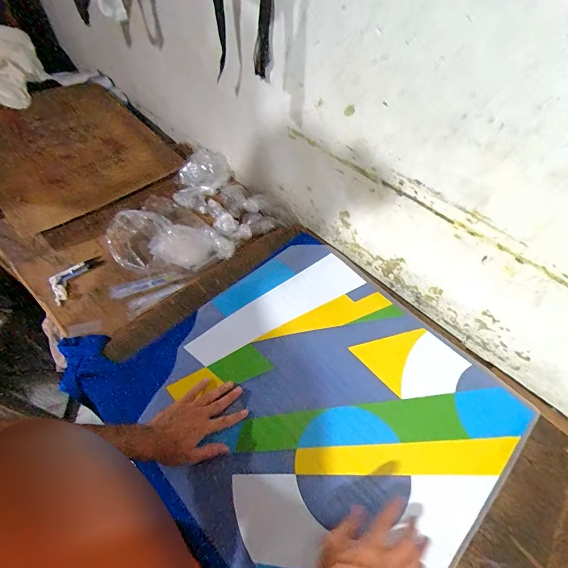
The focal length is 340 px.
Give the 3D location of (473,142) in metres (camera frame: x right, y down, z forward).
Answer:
(0.287, -0.214, 0.512)

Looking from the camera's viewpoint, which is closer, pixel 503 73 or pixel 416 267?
pixel 503 73

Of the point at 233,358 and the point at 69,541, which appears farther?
the point at 233,358

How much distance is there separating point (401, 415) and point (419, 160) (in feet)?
1.529

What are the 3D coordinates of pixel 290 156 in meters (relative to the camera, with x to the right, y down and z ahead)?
(0.015, -0.309, 0.816)

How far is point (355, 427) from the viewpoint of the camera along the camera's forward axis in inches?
23.93

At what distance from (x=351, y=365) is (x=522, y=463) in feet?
1.101

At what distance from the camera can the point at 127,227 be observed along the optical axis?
851 mm

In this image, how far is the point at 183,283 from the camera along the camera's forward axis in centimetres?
82.0

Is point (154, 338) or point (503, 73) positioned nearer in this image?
point (503, 73)

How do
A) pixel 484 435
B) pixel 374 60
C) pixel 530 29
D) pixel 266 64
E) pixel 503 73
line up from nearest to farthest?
pixel 530 29 < pixel 503 73 < pixel 374 60 < pixel 484 435 < pixel 266 64

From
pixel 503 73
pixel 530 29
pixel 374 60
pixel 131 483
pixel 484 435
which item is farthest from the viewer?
pixel 484 435

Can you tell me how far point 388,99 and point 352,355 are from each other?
1.562 feet

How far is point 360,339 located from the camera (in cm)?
71.5

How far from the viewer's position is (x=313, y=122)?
70.8 centimetres

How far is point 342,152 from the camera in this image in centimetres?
71.1

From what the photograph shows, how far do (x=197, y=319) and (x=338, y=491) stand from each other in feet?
1.366

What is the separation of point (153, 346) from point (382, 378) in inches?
18.34

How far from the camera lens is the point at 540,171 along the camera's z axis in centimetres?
47.4

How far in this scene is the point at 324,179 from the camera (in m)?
0.786

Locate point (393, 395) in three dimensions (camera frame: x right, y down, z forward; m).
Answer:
(0.213, 0.217, 0.656)

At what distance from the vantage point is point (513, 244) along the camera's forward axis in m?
0.558

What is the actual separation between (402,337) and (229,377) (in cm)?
37.4
